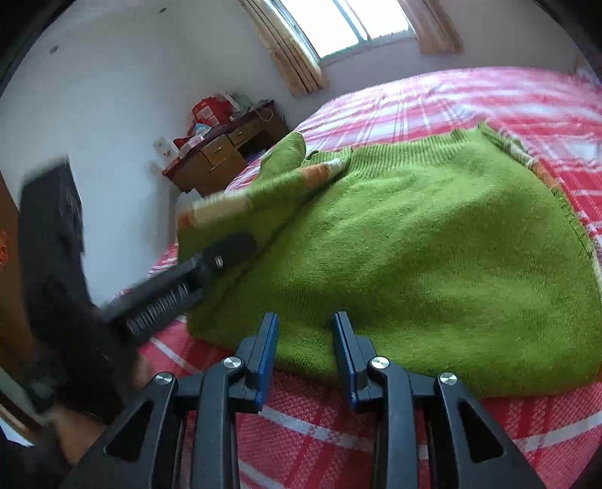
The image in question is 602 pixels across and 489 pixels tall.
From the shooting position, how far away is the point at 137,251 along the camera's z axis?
59.25 inches

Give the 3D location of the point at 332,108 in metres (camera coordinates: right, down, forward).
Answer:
(0.125, -0.634, 0.823)

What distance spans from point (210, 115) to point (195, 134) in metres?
0.302

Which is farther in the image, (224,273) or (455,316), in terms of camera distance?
(224,273)

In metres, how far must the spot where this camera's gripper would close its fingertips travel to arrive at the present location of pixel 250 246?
0.070

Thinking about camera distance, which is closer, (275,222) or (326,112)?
(275,222)

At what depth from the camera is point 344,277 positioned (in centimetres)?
12.9

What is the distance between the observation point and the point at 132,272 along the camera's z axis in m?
1.466

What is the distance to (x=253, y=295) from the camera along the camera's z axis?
160mm

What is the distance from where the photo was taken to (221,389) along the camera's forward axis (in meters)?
0.063

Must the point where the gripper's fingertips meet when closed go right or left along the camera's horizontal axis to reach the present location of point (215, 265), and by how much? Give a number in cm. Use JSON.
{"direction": "left", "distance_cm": 5.7}

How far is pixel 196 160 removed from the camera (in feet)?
4.788

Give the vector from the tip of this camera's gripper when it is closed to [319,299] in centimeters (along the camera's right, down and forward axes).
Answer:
(0.8, -1.3, 0.3)

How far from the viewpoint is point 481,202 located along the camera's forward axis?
10.2 centimetres

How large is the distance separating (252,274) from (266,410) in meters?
0.096

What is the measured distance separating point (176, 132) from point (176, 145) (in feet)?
0.752

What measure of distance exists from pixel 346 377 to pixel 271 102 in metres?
2.509

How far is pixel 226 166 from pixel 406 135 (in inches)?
61.85

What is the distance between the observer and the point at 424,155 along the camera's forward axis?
0.187 m

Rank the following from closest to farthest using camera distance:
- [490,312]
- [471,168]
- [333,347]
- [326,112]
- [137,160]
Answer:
[490,312] < [333,347] < [471,168] < [326,112] < [137,160]

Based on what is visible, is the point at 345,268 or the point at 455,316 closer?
the point at 455,316

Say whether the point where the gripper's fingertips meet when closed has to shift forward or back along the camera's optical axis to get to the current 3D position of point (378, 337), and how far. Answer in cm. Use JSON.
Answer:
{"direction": "back", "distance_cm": 2.4}

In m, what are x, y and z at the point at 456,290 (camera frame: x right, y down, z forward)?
(0.073, 0.015, 0.091)

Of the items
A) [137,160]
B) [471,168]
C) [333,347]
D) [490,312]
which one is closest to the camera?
[490,312]

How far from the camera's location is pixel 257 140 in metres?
1.970

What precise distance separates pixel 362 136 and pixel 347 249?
0.318 metres

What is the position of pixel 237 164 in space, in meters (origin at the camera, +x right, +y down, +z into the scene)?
(-0.510, -0.742, 1.654)
